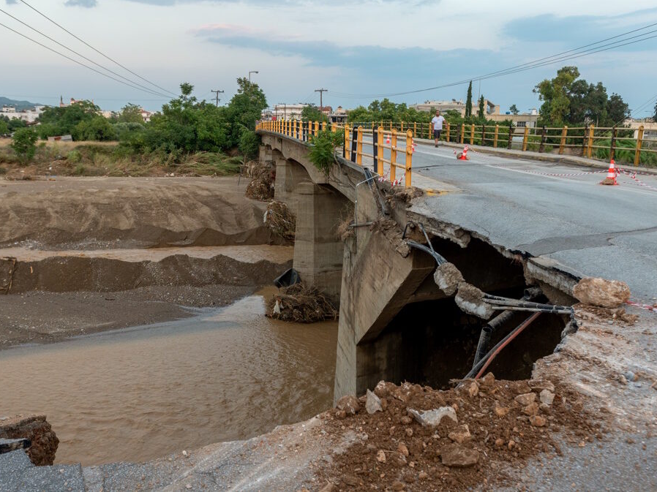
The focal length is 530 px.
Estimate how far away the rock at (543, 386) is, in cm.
386.1
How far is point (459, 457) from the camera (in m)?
3.232
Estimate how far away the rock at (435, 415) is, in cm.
363.9
